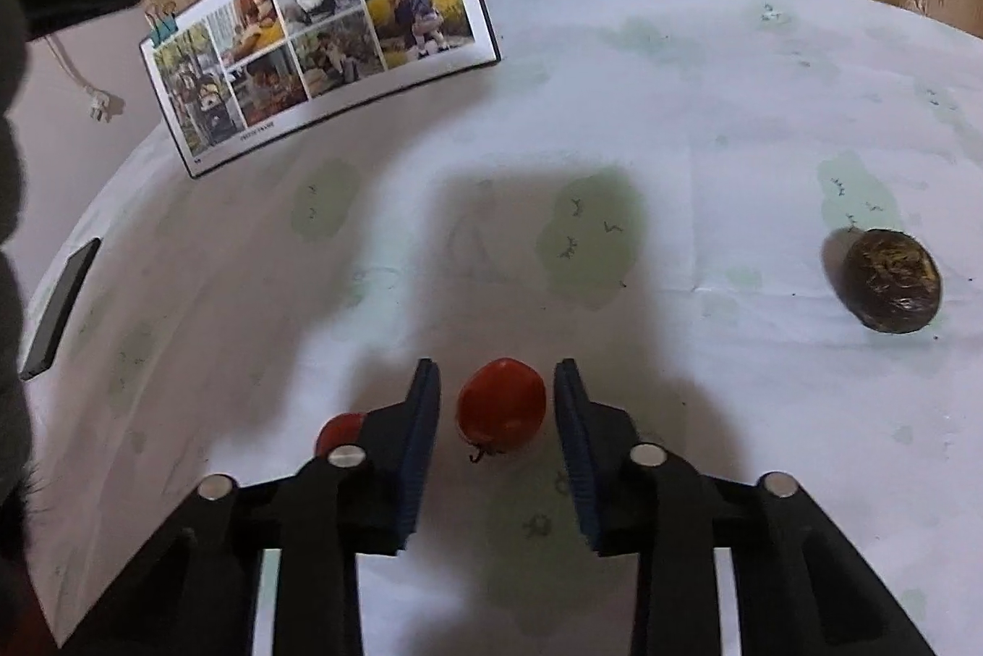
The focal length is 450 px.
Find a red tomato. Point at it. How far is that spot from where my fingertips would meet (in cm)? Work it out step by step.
Where the fingertips would meet: pixel (496, 385), depth ≈ 12.9 cm
Red tomato: pixel (503, 396), depth ≈ 12.0 cm
Forward = object depth − fingertip depth = 12.0 − 12.9 = -0.9 cm
Right of the fingertips ≈ 0.2 cm
Down from the fingertips ≈ 0.1 cm
Distance = √(forward² + right² + down²) = √((-0.9)² + 0.2² + 0.1²) = 0.9 cm
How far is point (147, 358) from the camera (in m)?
0.202
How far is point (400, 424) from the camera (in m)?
0.091
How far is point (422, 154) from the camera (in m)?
0.246
